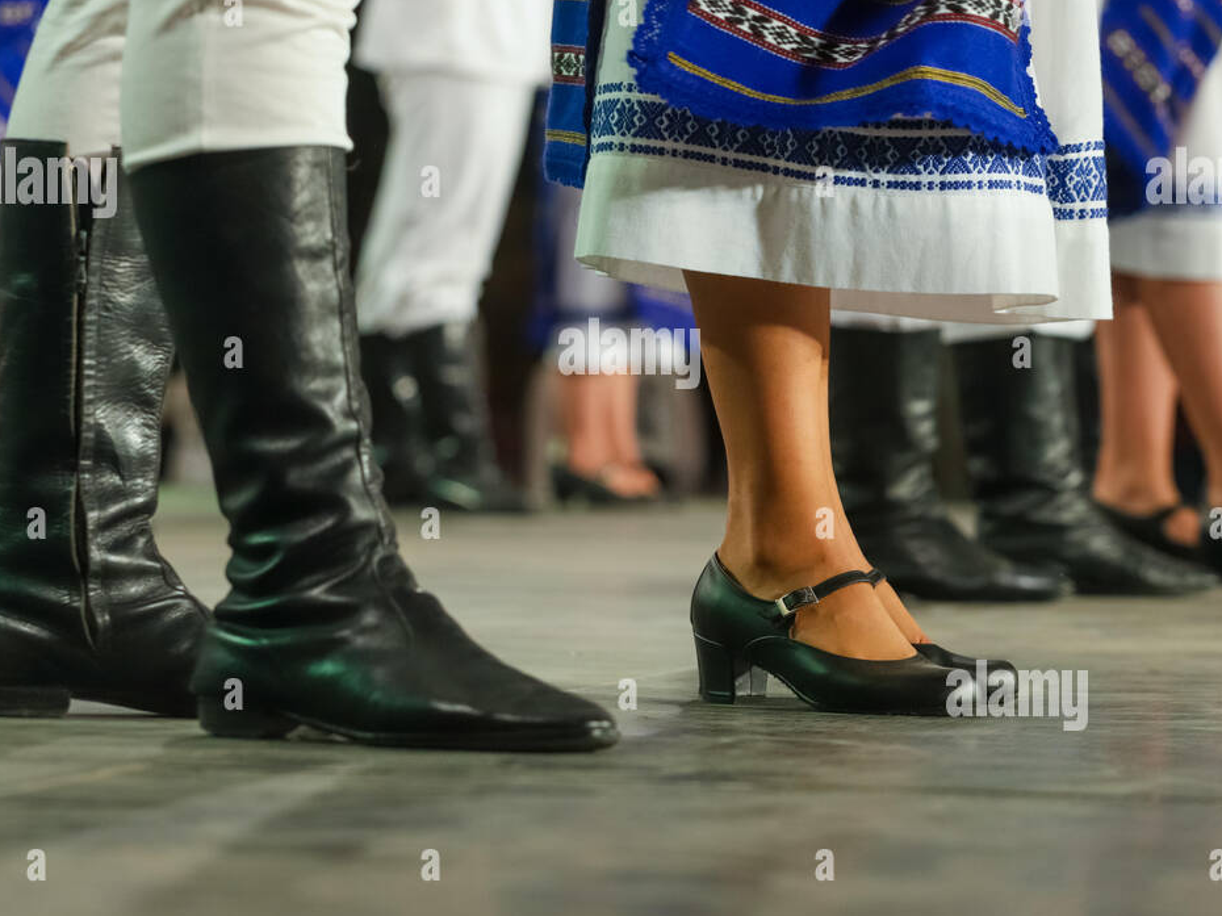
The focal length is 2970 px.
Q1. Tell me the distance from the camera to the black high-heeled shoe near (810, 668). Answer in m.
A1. 2.10m

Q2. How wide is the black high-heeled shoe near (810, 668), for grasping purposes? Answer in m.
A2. 0.09m

